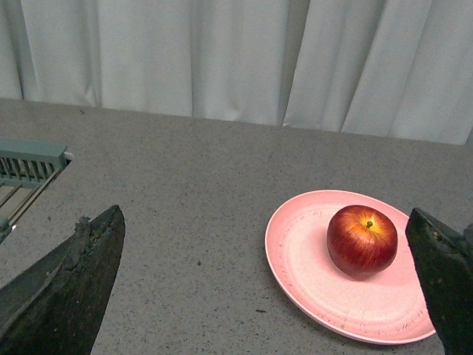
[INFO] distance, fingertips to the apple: 32 cm
